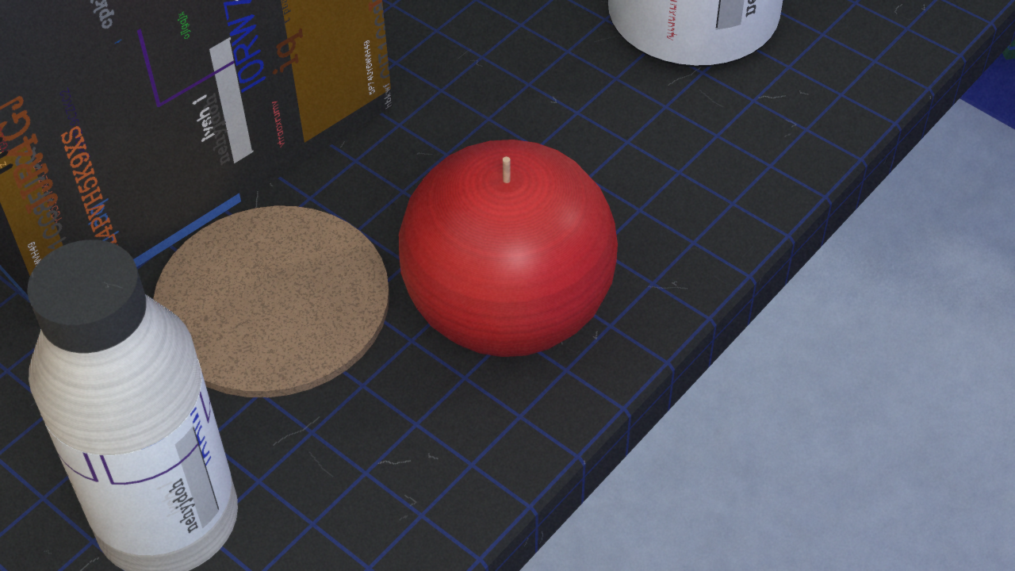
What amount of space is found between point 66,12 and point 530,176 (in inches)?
6.27

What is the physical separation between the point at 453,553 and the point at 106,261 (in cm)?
15.8

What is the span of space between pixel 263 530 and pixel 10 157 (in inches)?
5.89

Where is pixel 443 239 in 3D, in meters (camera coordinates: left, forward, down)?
(0.021, 0.524, -0.015)

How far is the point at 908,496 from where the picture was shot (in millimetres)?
1550

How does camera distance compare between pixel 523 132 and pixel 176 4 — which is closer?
pixel 176 4

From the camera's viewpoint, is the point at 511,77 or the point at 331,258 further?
the point at 511,77

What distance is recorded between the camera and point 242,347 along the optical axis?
1.865 feet

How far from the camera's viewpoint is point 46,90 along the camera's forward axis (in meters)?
0.51

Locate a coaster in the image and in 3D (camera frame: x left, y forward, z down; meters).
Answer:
(277, 299), at (0.085, 0.582, 0.005)

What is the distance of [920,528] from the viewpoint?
1.53 meters

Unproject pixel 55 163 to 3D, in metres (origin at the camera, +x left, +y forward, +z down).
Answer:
(0.154, 0.535, -0.041)

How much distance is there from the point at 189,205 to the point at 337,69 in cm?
7.8

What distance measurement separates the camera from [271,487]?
0.54 m

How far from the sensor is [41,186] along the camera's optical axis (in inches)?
21.13

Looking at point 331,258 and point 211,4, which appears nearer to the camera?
point 211,4

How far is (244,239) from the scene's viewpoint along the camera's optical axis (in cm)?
60.0

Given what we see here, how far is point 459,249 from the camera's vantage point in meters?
0.52
